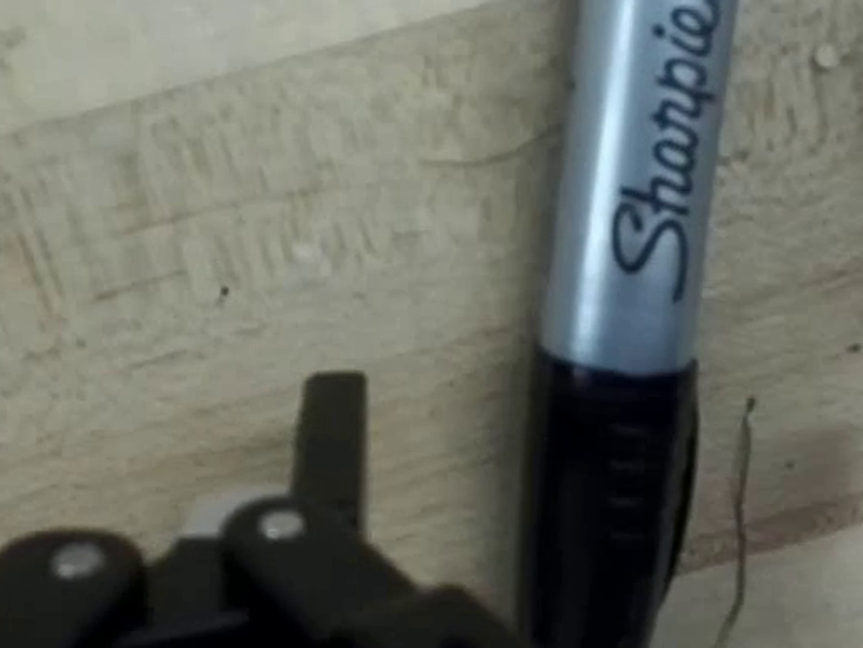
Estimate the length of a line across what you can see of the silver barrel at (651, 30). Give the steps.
Real size ≈ 2.0 cm
Opposite edges: (580, 21), (732, 41)
Size in the image = √((732 − 580)² + (41 − 21)²) = 153 px
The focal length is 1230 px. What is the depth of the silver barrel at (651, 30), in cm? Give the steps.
Distance from the camera = focal length × real size / size in the image = 1230 × 2.0 / 153 = 16.1 cm
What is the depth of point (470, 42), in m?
0.17
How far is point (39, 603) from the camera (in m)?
0.10
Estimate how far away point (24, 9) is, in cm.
16.8
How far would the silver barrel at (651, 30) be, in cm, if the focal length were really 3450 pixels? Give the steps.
Distance from the camera = focal length × real size / size in the image = 3450 × 2.0 / 153 = 45.1 cm
